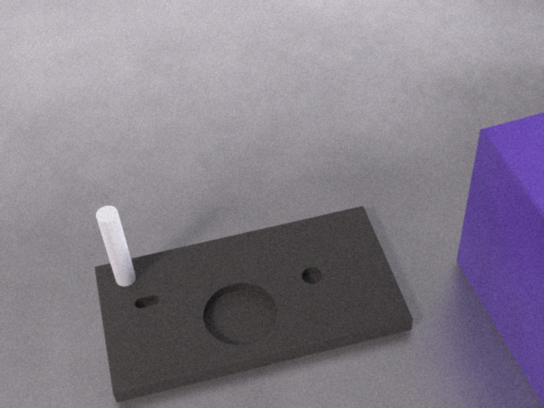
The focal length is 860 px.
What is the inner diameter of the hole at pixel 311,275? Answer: 0.010 m
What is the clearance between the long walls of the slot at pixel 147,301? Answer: 0.006 m
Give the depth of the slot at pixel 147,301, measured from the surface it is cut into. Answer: 0.005 m
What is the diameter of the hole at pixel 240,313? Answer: 0.033 m
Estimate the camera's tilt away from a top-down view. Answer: 42 deg
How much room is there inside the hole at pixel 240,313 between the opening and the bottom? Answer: 0.006 m
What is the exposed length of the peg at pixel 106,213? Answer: 0.046 m
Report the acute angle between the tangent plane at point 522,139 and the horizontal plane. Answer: 0 deg
